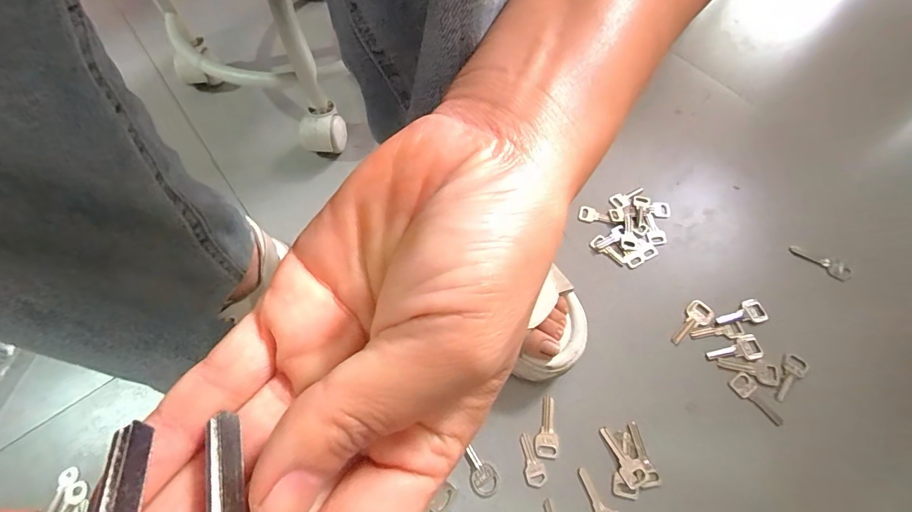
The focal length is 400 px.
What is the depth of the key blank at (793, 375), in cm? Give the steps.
Edges: (791, 354), (782, 402)
Real size ≈ 4.5 cm
Size in pixels = √((791 − 782)² + (402 − 354)²) = 49 px
Distance = focal length × real size ÷ size in pixels = 400 × 4.5 ÷ 49 = 36.7 cm
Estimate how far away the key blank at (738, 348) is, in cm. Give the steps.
Edges: (706, 353), (763, 353)
Real size ≈ 5.4 cm
Size in pixels = 763 − 706 = 57 px
Distance = focal length × real size ÷ size in pixels = 400 × 5.4 ÷ 57 = 37.9 cm
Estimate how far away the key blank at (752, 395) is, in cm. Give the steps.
Edges: (734, 376), (782, 424)
Real size ≈ 6.3 cm
Size in pixels = √((782 − 734)² + (424 − 376)²) = 68 px
Distance = focal length × real size ÷ size in pixels = 400 × 6.3 ÷ 68 = 37.1 cm
